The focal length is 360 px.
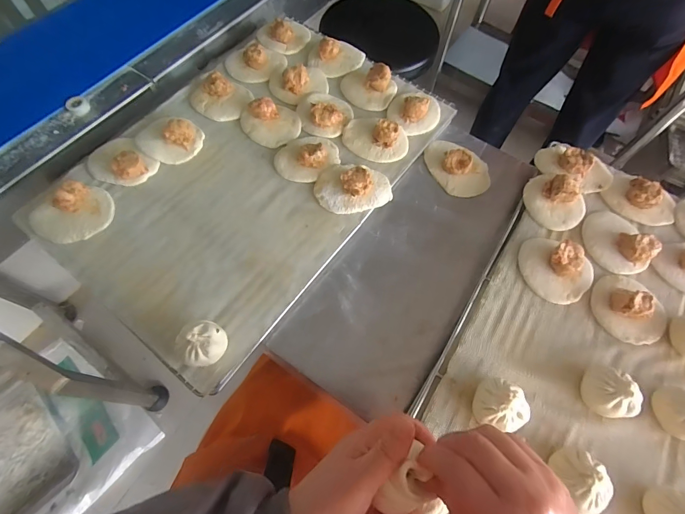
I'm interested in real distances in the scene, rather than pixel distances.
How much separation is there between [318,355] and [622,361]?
0.373m

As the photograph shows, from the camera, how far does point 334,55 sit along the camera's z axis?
2.114ft

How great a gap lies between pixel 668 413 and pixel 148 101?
0.842 m

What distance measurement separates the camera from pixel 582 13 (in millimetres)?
846

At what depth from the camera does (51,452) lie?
111.0 centimetres

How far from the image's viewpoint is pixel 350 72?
646mm

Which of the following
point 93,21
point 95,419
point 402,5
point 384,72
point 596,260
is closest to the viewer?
point 596,260

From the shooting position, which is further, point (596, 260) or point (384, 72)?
point (384, 72)

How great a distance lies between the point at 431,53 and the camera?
38.32 inches

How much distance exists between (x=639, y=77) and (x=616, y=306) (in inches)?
32.05

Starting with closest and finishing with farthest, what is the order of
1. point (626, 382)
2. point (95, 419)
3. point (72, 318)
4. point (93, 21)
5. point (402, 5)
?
1. point (626, 382)
2. point (93, 21)
3. point (402, 5)
4. point (95, 419)
5. point (72, 318)

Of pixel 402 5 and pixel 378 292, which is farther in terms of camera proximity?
pixel 402 5

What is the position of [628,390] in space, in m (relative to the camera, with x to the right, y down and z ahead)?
(0.303, 0.142, 0.384)

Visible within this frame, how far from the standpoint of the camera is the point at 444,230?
549mm

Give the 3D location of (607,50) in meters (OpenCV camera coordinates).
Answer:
(0.654, -0.511, 0.897)

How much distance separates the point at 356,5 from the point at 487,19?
1.114 meters

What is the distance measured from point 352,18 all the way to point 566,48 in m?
0.566

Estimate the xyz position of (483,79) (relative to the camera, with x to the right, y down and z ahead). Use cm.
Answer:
(72.5, -91.1, 186.0)

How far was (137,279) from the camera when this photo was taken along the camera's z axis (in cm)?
47.5

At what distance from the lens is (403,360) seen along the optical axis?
18.48 inches

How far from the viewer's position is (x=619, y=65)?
35.96 inches

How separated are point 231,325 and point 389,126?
0.375m
